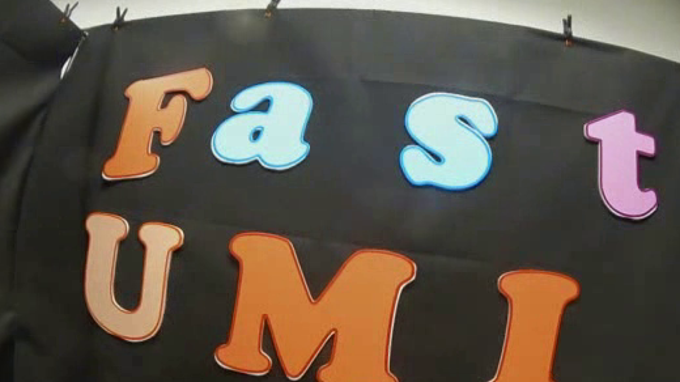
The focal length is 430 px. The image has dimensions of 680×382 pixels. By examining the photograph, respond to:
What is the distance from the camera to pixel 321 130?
910 mm

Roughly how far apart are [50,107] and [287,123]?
2.576 ft

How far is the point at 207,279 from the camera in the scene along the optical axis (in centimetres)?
82.9

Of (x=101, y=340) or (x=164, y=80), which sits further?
(x=164, y=80)

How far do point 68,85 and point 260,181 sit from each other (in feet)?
2.531

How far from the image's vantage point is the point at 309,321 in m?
0.770

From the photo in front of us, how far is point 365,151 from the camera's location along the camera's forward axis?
0.877 metres

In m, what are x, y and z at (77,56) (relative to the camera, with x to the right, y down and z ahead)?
(-0.842, -0.495, 1.075)

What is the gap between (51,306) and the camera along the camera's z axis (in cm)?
85.2

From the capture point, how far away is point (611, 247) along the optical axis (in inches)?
28.36

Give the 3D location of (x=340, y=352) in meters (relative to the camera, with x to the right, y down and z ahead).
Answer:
(-0.005, 0.345, 0.742)

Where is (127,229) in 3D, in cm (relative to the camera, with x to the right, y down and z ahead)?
(-50.5, 9.0, 89.7)

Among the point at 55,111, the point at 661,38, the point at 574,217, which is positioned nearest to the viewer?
the point at 574,217

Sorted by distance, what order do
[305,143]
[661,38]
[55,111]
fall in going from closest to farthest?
[305,143], [55,111], [661,38]

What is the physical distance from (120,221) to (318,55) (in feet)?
2.145

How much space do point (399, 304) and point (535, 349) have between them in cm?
28.7

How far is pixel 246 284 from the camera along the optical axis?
2.666 feet

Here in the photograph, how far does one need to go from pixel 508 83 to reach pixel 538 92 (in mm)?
75

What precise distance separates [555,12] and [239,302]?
162.9 centimetres

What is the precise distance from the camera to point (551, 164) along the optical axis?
0.804 meters

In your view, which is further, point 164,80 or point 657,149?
point 164,80

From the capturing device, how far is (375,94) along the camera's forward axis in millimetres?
926
